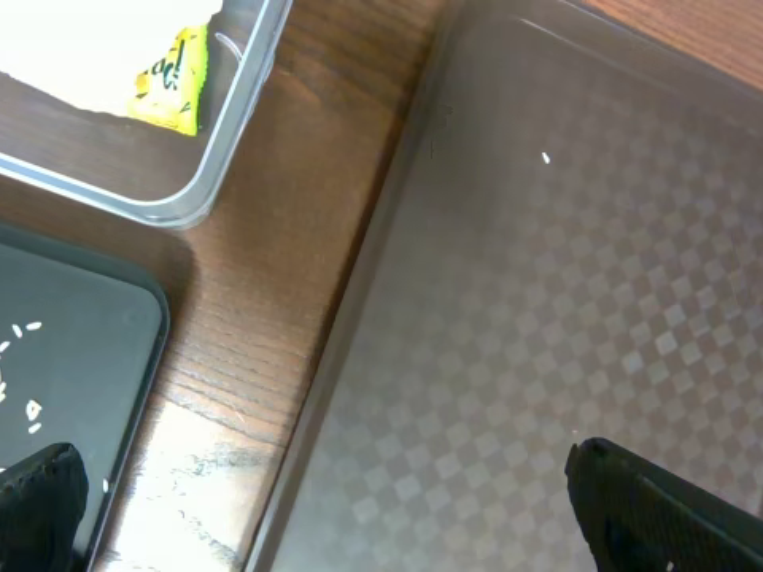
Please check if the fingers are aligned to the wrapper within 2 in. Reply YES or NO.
NO
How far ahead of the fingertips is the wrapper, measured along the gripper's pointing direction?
about 7.5 in
